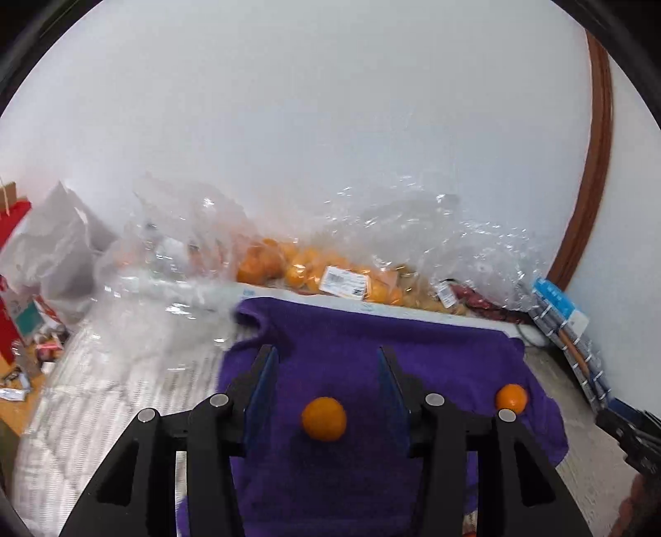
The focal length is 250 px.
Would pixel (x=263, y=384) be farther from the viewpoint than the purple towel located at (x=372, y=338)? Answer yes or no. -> No.
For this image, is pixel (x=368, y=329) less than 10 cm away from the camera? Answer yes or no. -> No.
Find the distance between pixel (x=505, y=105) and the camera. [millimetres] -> ~296 mm.
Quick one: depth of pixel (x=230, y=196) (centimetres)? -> ~35.3 cm.
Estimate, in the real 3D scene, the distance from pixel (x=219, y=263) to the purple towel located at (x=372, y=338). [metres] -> ~0.182 m.
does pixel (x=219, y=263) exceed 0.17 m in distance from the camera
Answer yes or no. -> Yes.
